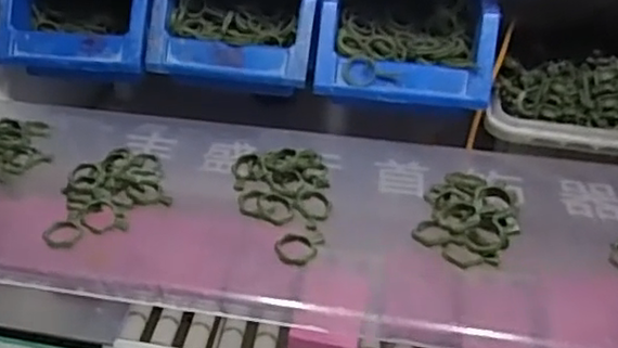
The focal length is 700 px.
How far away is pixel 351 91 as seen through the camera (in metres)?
0.505

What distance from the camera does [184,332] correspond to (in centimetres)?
48.6

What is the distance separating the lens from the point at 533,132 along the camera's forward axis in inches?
19.52

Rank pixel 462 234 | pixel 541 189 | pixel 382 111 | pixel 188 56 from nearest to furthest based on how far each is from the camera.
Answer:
pixel 462 234
pixel 541 189
pixel 188 56
pixel 382 111

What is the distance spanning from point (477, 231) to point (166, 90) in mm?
436

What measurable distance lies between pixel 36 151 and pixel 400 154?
248 millimetres

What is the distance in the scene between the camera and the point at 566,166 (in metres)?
0.491

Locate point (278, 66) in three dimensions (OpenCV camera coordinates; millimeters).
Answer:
(-23, -78, 506)

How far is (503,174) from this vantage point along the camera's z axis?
0.478m

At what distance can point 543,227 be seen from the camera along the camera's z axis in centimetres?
46.1

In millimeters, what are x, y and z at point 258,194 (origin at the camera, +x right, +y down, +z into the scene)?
(-32, 13, 432)

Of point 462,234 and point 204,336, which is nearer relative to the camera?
point 462,234

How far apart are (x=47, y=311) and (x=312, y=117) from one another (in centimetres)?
35.5

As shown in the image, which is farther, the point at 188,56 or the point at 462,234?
the point at 188,56

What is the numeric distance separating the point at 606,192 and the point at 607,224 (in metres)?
0.028

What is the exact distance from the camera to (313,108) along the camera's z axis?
74.2 centimetres

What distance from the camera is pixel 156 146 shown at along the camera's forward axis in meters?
0.482

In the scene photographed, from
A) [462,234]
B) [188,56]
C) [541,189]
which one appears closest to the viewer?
[462,234]

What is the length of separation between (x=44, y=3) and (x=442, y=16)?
12.71 inches

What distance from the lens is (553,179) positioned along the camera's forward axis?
0.474 meters

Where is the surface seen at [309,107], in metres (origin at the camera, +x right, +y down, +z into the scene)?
(0.000, -0.070, 0.742)

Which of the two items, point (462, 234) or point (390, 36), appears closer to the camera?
point (462, 234)

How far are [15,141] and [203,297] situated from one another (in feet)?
0.579
